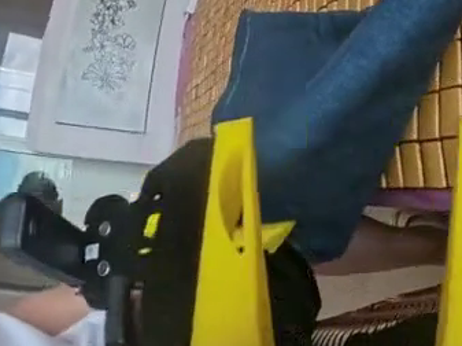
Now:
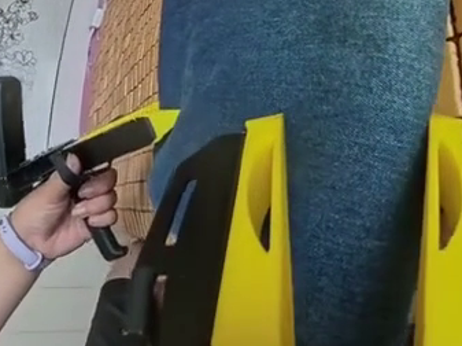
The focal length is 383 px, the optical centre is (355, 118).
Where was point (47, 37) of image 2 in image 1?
[145, 22]
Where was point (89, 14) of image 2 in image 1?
[183, 1]
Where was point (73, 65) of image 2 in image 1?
[169, 46]
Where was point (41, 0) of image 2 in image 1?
out of view
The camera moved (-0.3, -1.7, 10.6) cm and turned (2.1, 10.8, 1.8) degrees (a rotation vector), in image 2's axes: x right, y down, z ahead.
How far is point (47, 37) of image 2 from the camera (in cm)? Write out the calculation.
In image 1: (145, 22)
Lens distortion: too large to triangulate
Estimated depth: about 95.3 cm
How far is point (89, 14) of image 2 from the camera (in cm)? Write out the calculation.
In image 1: (183, 1)
Lens distortion: too large to triangulate
Estimated depth: about 105.1 cm
